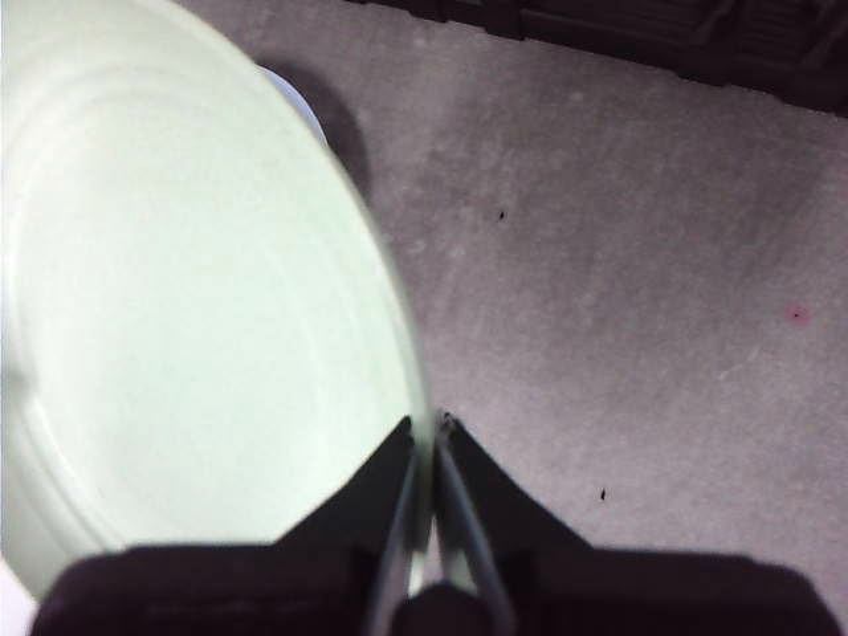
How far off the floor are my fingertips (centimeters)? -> 21.6
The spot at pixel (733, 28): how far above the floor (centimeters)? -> 2.2
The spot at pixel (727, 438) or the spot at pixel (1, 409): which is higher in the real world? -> spot at pixel (1, 409)
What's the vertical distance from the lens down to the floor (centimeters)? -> 34.1
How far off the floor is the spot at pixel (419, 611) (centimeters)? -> 27.7
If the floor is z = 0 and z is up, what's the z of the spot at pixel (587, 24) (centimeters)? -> 1.9
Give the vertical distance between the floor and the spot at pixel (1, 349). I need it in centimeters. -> 20.2
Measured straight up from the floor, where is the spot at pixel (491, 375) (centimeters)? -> 0.0
